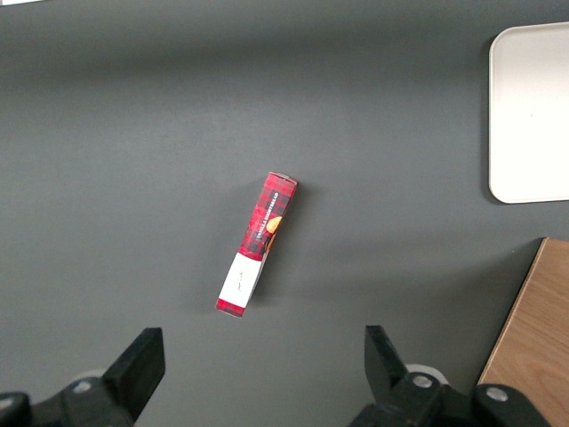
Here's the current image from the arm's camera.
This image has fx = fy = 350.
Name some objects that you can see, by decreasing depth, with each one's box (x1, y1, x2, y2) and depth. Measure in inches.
white plastic tray: [489, 22, 569, 203], 20.6 in
red plaid snack box: [216, 173, 297, 318], 19.4 in

